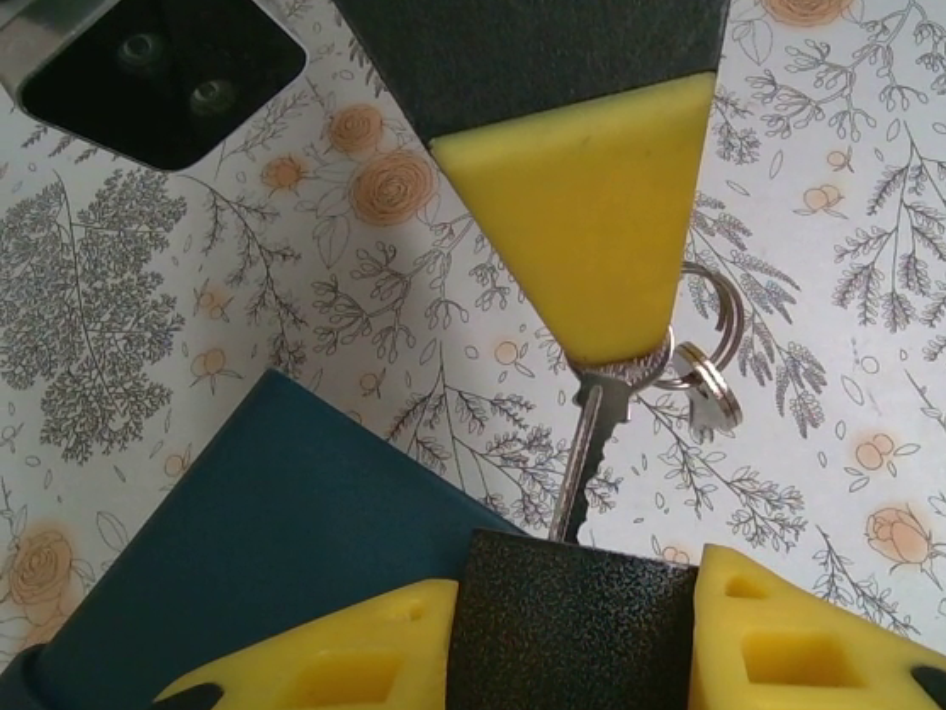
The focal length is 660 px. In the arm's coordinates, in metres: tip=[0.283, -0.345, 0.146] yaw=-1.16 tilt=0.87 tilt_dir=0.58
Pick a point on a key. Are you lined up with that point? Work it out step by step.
Key: at (608, 384)
Spot straight below the gripper: (562, 601)
Gap right in the image ~ 0.009 m
Gap up in the image ~ 0.030 m
Image right, in the arm's axes = (cos(yaw), sin(yaw)) = (cos(-1.16), sin(-1.16)) = (0.399, -0.917)
Image up, in the arm's axes = (-sin(yaw), cos(yaw)) = (0.917, 0.399)
Move = gap right * image right + gap up * image up = 0.009 * (0.399, -0.917) + 0.030 * (0.917, 0.399) = (0.031, 0.004) m
New position = tip + move = (0.283, -0.345) + (0.031, 0.004) = (0.314, -0.341) m
Length of the move = sqrt(0.031**2 + 0.004**2) = 0.031 m
Lined up (within 0.02 m)? 0.031 >= 0.02, so no
